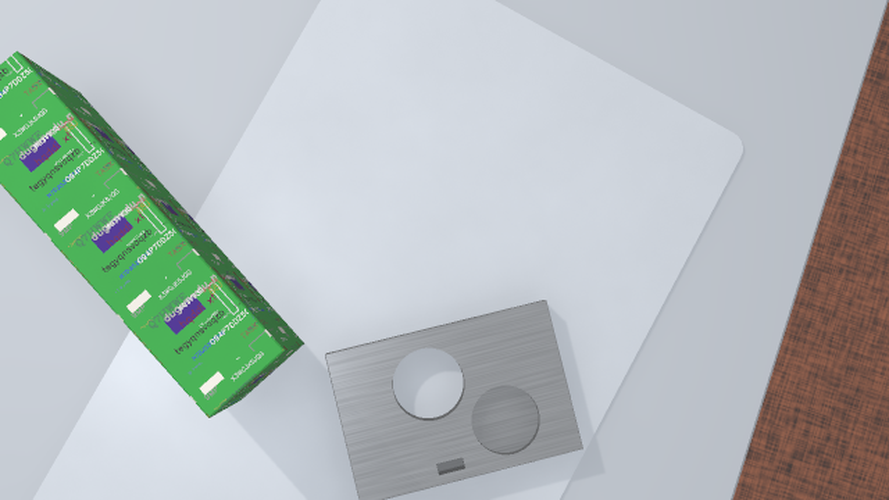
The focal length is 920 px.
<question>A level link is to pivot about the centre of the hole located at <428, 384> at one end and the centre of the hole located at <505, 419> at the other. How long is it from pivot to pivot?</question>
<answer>roughly 49 mm</answer>
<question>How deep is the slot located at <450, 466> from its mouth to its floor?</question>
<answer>roughly 12 mm</answer>
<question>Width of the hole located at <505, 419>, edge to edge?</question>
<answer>roughly 40 mm</answer>
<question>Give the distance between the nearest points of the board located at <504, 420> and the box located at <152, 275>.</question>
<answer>roughly 14 mm</answer>
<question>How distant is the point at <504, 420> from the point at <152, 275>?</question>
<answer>roughly 215 mm</answer>
